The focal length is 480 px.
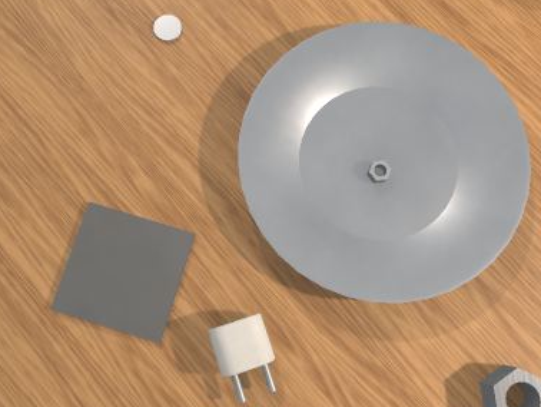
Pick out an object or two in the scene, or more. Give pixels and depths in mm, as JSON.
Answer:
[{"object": "coin", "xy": [168, 27], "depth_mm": 340}, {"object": "plate", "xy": [404, 125], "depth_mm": 332}, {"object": "charger", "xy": [242, 350], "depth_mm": 275}, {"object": "nut", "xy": [382, 166], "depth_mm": 320}, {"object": "tile", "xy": [123, 273], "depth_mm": 299}]

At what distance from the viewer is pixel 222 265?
30.7cm

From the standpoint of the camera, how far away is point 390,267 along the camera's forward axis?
0.302m

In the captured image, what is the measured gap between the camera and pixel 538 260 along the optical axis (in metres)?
0.321

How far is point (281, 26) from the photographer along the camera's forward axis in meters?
0.348

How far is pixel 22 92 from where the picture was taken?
1.068 feet

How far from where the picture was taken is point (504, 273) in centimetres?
31.7

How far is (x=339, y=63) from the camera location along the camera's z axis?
0.332 metres

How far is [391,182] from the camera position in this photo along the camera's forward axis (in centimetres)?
32.2
